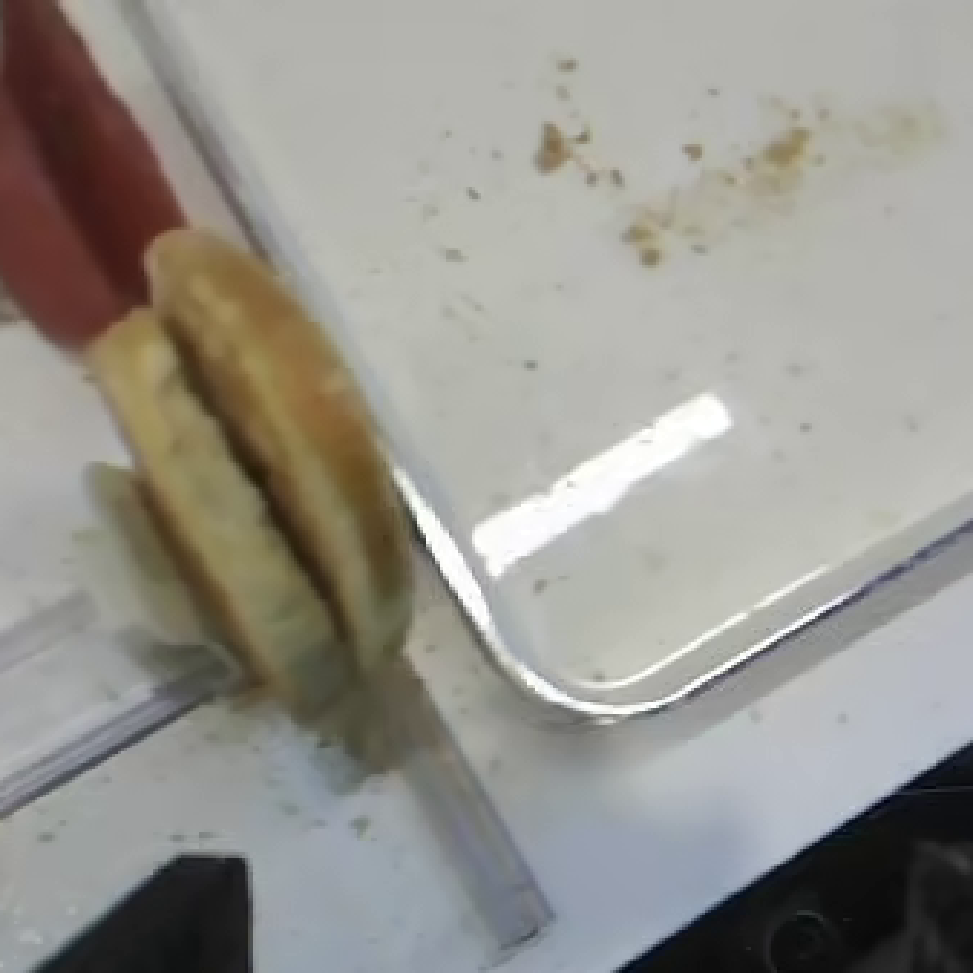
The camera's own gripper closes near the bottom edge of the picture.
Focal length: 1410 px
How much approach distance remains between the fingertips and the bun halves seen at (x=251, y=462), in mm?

~139 millimeters

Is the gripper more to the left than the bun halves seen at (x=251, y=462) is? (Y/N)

N

